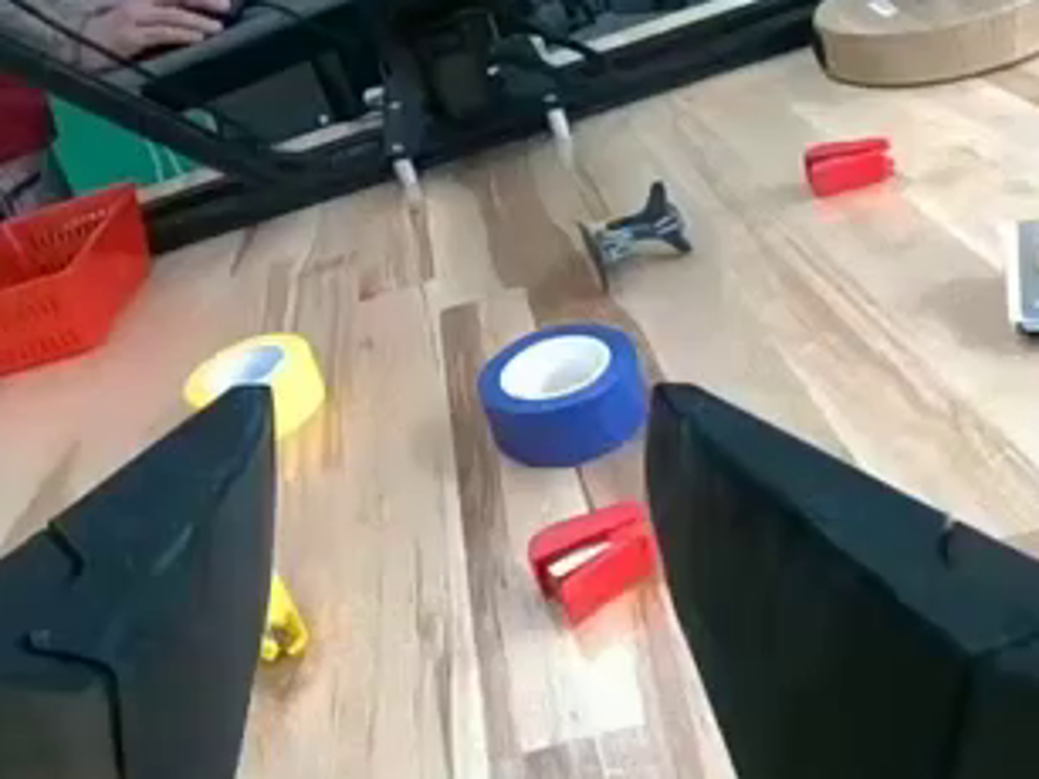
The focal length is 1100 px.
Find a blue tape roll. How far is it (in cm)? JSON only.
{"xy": [560, 377], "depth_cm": 43.3}
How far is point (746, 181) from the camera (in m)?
0.569
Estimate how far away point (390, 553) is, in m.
0.400
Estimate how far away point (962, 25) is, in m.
0.591
